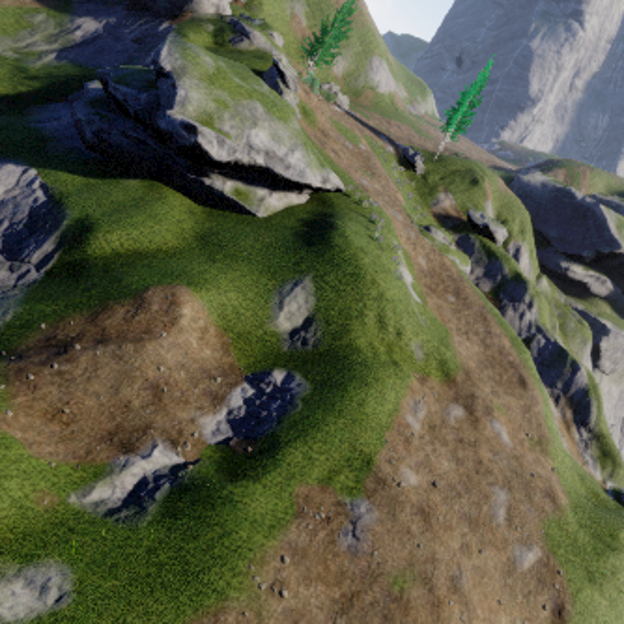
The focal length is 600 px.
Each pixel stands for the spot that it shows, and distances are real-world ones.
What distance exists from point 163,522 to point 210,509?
60.3 inches

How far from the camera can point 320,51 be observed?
61483 mm

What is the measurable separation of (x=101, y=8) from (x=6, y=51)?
11.1 metres

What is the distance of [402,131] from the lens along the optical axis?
67890 millimetres

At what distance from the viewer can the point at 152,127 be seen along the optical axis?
35965 millimetres

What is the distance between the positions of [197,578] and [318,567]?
13.5 feet

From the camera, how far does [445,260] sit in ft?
144

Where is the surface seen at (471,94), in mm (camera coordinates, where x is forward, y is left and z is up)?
(59240, -15788, 20963)

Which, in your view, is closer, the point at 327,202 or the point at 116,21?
the point at 327,202

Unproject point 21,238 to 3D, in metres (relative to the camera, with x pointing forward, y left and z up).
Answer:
(31.26, 14.42, 3.54)

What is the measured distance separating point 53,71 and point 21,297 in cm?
2828

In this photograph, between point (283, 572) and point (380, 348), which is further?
point (380, 348)

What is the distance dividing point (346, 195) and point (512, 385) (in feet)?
55.4

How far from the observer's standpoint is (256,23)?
54.1 meters

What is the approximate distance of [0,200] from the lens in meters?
32.7

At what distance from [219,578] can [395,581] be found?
20.2 feet

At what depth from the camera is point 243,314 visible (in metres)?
30.1

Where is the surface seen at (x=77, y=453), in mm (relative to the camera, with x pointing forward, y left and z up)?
(21320, 8208, -5066)

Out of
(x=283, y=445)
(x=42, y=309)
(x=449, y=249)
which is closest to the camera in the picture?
(x=283, y=445)

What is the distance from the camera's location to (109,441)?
72.9ft

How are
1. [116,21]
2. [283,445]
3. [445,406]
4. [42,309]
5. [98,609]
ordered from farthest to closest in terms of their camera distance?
[116,21]
[445,406]
[42,309]
[283,445]
[98,609]

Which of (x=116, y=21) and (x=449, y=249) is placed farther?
(x=116, y=21)

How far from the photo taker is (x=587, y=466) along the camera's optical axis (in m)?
41.3
